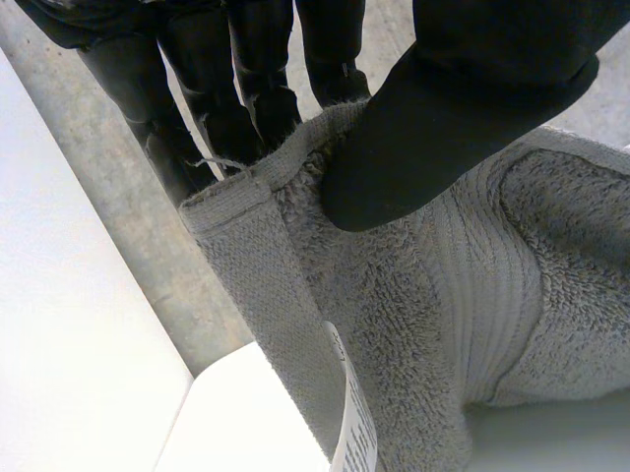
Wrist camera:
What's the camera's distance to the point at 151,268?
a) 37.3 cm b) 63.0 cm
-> b)
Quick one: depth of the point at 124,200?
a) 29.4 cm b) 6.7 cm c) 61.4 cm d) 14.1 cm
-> c)
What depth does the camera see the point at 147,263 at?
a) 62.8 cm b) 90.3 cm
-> a)
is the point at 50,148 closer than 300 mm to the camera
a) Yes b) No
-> b)
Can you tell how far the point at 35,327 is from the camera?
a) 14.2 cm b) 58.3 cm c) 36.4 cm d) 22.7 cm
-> c)
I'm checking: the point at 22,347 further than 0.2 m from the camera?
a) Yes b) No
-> a)
